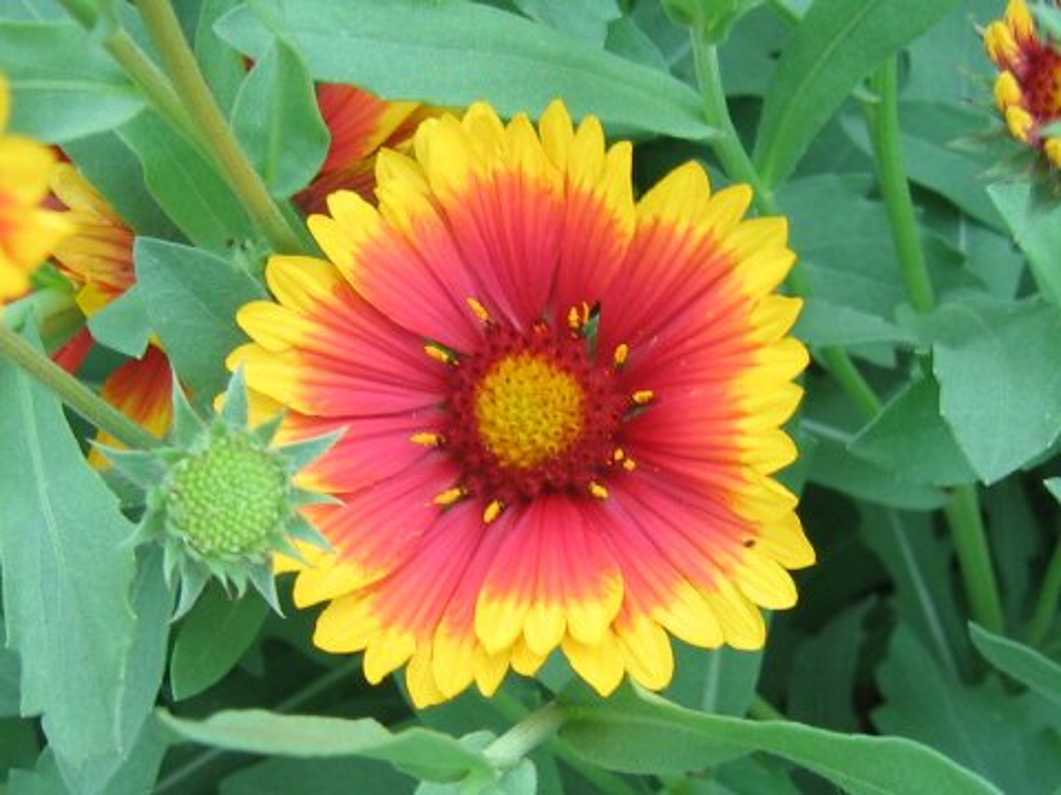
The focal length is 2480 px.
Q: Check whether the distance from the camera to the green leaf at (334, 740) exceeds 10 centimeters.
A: Yep.
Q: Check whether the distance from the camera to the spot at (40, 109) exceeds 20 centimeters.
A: Yep.
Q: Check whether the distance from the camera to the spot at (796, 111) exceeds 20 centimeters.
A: Yep.
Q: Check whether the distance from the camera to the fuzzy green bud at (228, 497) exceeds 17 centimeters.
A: Yep.
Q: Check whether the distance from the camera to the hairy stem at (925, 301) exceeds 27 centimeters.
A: Yep.
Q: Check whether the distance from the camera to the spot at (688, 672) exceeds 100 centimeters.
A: Nope.
